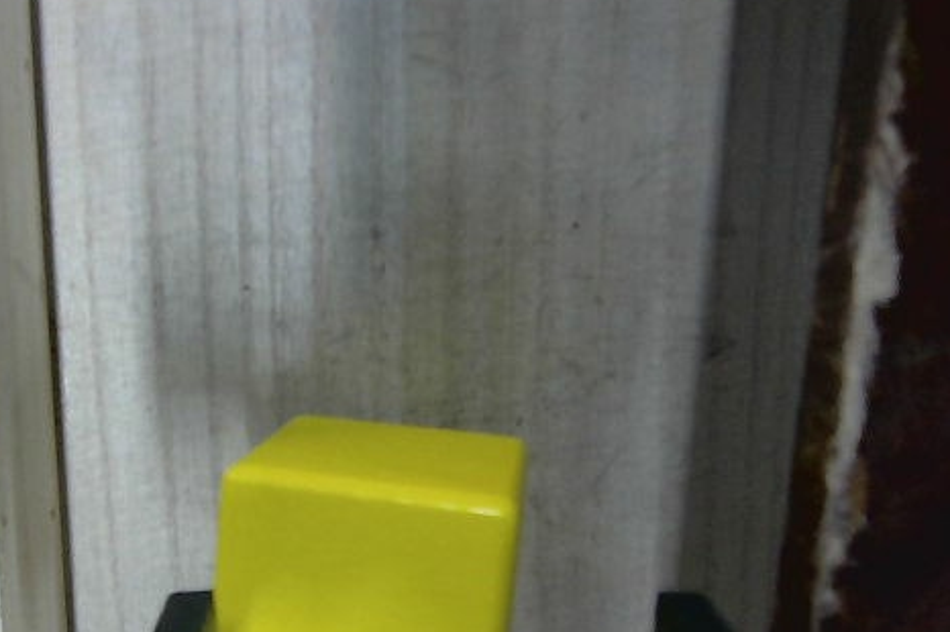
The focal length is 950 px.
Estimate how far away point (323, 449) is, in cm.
17.7
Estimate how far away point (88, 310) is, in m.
0.205
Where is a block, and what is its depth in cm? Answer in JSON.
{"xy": [365, 533], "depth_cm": 15.9}
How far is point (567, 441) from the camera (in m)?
0.209
